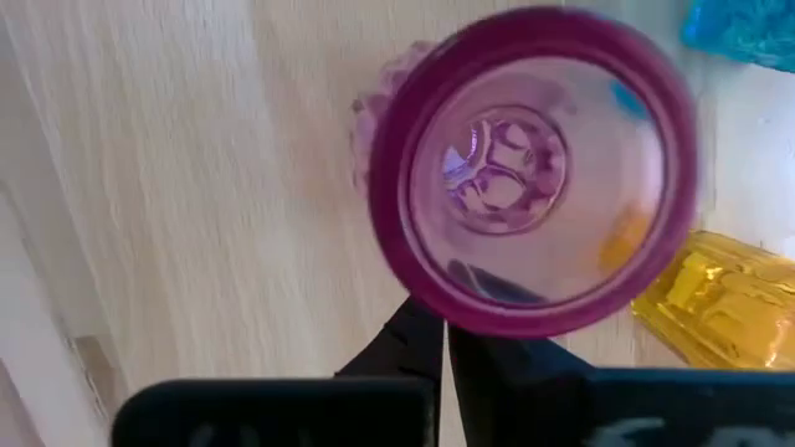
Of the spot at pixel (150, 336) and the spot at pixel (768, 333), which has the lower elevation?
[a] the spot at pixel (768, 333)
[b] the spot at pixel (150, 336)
[b]
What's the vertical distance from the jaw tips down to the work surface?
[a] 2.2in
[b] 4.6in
[a]
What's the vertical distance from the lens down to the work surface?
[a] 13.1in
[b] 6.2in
[b]
